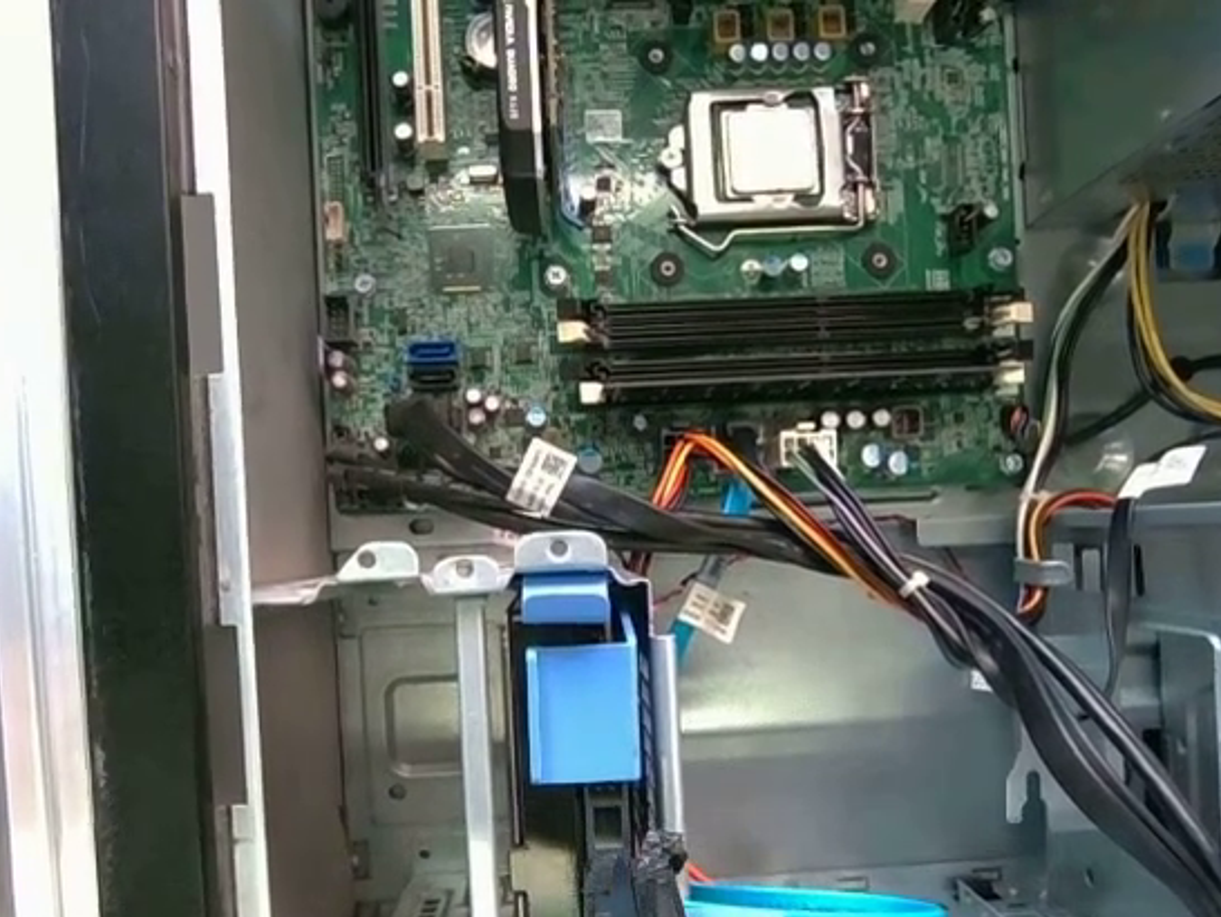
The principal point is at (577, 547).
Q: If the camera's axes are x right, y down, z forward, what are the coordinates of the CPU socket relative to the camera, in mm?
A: (63, -135, 306)
